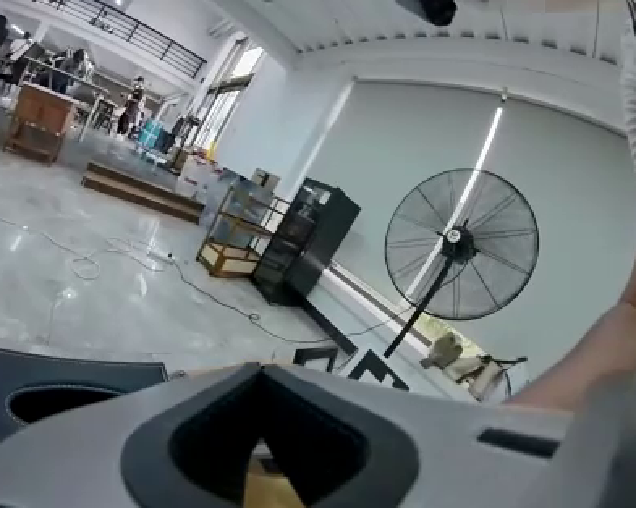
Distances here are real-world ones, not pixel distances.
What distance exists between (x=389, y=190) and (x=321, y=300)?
120.1cm

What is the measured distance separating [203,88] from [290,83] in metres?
3.020

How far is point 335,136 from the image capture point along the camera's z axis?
9.195ft

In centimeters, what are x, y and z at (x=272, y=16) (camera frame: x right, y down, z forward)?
(-42.6, -314.5, 240.1)

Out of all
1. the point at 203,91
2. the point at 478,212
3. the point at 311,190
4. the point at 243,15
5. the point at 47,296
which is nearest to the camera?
the point at 47,296

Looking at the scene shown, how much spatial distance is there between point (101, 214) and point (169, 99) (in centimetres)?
499.3

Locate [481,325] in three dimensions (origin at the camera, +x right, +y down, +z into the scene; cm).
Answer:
(116.6, 50.4, 162.3)

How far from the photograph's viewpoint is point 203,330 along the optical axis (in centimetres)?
114.5

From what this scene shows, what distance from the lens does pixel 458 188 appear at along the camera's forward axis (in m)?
1.204

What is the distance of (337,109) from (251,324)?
272.6 cm

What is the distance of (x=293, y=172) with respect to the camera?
2872mm

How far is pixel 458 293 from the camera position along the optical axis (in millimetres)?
1263

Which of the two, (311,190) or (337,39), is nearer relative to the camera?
(311,190)

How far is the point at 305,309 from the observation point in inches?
89.56

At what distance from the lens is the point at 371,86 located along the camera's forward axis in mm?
2630

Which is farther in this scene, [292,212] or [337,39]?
[337,39]

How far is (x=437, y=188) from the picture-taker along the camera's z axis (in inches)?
47.52

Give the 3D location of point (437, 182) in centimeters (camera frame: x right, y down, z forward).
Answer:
(61.5, -35.3, 119.7)

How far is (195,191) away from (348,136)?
216.9 cm

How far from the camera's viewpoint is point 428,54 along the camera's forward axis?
6.386 ft

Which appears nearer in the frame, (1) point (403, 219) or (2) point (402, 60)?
(1) point (403, 219)

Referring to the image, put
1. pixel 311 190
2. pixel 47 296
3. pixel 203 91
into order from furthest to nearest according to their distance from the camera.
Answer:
pixel 203 91 > pixel 311 190 > pixel 47 296

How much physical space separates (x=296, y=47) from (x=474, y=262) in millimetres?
3757
